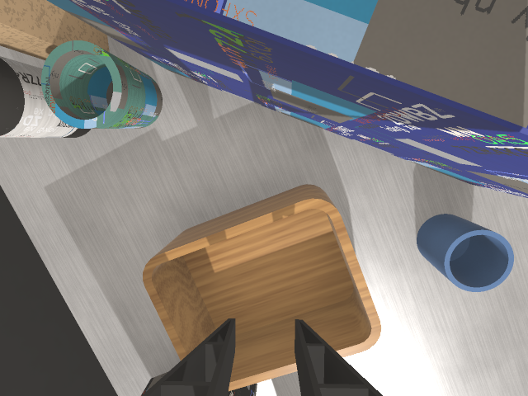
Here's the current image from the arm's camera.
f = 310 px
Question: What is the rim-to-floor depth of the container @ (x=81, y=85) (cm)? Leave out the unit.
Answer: 5.7

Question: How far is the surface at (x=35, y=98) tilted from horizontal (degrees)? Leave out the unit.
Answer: 90

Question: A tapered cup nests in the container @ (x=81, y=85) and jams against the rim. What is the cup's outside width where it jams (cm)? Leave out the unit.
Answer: 3.5

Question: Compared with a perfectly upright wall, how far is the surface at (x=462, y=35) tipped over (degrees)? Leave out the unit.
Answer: 90

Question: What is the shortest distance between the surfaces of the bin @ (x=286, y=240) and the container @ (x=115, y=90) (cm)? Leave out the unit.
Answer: 7.8

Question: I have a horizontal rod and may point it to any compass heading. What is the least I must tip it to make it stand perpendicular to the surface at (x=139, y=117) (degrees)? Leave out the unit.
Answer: 3

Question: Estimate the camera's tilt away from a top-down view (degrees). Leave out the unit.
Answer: 11

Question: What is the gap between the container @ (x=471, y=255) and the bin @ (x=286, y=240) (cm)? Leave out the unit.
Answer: 4.6

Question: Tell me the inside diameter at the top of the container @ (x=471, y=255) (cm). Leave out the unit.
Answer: 3.2

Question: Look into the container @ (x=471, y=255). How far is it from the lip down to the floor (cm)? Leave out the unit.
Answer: 3.8

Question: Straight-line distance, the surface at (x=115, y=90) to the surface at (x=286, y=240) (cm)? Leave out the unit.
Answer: 14.3

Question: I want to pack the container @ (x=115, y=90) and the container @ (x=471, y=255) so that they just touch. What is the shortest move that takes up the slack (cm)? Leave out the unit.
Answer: 20.1

